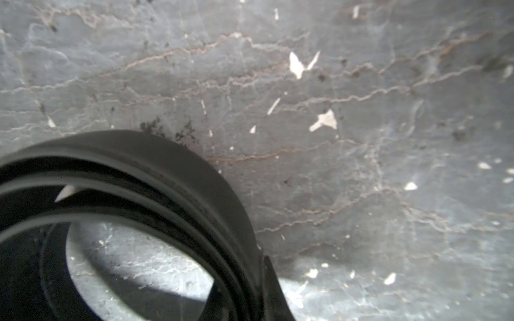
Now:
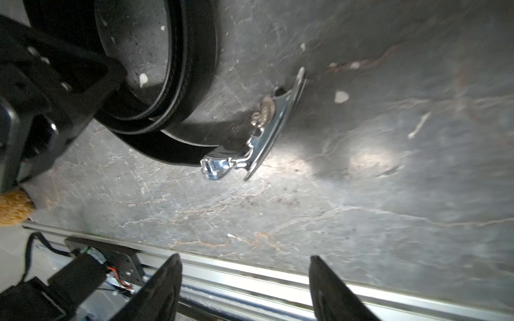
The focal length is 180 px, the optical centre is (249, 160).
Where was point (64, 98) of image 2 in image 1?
moved
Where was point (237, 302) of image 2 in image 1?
out of view
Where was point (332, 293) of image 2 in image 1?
on the gripper
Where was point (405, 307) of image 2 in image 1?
out of view
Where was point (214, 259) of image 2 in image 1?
out of view
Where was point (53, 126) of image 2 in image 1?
out of view
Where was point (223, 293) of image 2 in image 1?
out of view
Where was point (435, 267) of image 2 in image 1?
out of view
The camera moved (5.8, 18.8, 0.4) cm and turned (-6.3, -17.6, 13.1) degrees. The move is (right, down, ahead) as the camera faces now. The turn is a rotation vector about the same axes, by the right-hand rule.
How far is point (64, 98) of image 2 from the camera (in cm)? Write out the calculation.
In image 1: it moved, so can't triangulate
Depth by eye ≈ 10.5 cm
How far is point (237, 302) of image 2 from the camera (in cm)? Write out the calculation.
In image 1: out of view, so can't triangulate
Depth by eye ≈ 23.8 cm
